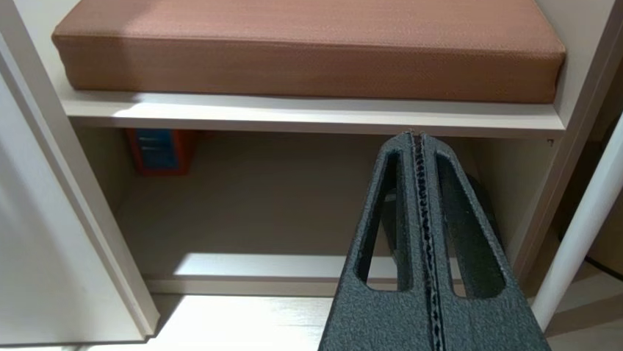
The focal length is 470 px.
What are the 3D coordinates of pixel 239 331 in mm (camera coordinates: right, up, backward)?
(-129, -284, -880)

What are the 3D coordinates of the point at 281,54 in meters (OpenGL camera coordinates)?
(-0.039, 0.160, -0.637)

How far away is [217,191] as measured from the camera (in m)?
1.052

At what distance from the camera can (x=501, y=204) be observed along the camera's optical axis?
2.866ft

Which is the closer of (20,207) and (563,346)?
(20,207)

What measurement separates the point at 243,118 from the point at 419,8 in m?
0.301

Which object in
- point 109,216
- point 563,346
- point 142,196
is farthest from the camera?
point 142,196

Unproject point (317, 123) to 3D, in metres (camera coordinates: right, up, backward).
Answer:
(0.009, 0.069, -0.641)

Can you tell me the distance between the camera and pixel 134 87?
0.693m

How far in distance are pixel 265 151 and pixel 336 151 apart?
0.165 metres

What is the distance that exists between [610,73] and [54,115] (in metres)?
0.675

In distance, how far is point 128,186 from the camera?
3.505 feet

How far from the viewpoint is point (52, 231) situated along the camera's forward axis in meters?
0.681

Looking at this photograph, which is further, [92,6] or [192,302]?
[192,302]

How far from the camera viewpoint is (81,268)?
2.406ft

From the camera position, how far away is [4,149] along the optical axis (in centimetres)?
59.1

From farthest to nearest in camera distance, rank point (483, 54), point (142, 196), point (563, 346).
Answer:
point (142, 196) → point (563, 346) → point (483, 54)

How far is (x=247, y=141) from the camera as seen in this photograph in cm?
115.8

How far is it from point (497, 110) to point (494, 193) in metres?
0.329

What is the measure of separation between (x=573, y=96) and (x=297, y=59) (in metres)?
0.371

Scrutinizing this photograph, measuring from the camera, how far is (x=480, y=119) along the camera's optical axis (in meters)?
0.631

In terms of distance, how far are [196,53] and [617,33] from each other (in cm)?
52.8

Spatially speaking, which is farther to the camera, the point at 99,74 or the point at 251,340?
the point at 251,340
